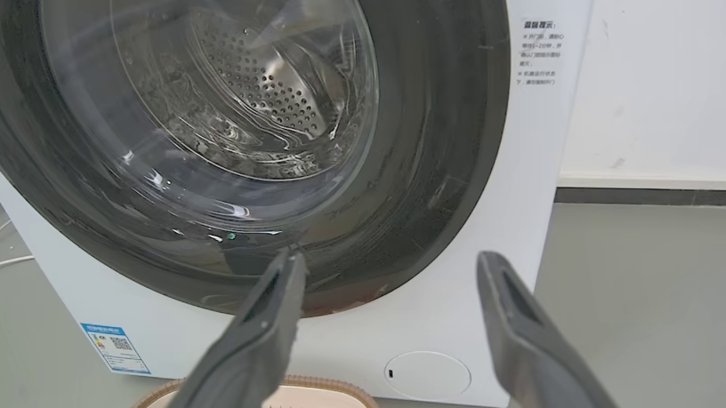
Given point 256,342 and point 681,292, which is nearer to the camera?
point 256,342

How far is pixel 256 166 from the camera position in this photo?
48.6 cm

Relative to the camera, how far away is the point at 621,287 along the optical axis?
79.3 cm

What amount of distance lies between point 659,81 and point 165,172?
3.078ft

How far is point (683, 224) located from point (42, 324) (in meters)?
1.364

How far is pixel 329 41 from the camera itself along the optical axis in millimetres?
398

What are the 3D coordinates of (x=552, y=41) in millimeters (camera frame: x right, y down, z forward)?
(141, -122, 333)

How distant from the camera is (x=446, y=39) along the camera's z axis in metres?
0.313

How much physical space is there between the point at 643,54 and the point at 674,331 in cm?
54.2

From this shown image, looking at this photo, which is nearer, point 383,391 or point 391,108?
point 391,108

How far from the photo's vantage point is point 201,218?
48.0 centimetres

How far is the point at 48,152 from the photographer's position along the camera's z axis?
0.452 m

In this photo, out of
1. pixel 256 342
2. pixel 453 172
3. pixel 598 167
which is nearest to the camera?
pixel 256 342

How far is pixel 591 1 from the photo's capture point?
317 millimetres

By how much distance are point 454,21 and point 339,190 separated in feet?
0.618

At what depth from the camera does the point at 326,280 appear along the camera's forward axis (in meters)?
0.452

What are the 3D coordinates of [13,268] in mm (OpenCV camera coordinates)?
(-823, 153, 1041)

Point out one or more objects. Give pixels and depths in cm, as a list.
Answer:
- white wall [705,58]: 84.7 cm
